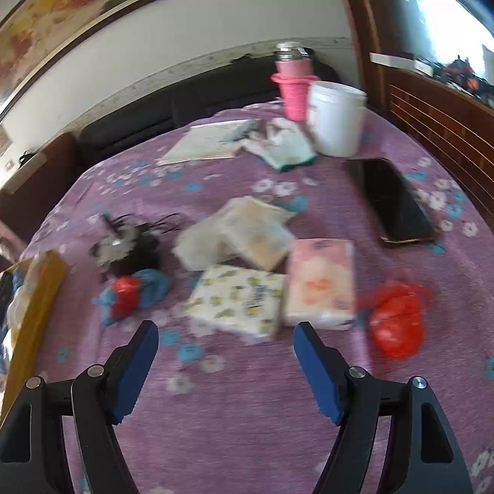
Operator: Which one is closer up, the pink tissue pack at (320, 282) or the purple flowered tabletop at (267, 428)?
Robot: the purple flowered tabletop
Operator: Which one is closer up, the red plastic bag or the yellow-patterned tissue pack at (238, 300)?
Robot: the red plastic bag
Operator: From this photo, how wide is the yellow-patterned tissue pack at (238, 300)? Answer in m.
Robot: approx. 0.077 metres
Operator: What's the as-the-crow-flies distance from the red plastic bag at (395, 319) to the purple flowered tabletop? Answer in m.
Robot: approx. 0.119 metres
